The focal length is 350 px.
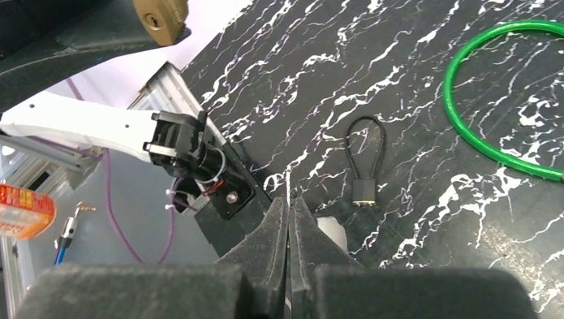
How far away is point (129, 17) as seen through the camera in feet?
0.643

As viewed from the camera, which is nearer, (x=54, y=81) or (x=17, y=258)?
(x=54, y=81)

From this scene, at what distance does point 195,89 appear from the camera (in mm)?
732

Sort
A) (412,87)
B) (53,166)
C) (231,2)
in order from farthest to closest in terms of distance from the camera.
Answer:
(53,166), (231,2), (412,87)

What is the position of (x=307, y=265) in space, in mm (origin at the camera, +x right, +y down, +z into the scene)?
(6, 23, 78)

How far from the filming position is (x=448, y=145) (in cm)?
45.3

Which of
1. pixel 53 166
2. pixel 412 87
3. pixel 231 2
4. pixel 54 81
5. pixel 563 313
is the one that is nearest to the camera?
pixel 54 81

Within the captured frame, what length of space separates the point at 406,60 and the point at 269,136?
249mm

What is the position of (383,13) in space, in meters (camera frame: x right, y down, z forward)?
(0.170, -0.244, 0.580)

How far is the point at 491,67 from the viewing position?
0.463m

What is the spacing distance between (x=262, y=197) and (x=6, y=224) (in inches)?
21.54

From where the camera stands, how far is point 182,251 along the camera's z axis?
1.948 feet

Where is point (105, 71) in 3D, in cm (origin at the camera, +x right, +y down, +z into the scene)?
(-36.8, -18.3, 74.0)

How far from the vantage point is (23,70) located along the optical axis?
0.193 metres

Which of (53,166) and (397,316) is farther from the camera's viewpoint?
(53,166)

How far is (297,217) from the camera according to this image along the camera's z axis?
117mm

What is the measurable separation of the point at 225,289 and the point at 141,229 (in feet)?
2.224

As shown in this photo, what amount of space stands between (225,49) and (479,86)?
0.489m

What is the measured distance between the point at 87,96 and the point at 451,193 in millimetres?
723

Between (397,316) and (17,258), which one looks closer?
(397,316)

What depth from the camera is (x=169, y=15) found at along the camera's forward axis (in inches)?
6.59

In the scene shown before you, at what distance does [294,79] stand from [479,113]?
29.9cm

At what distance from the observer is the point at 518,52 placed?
0.454 m
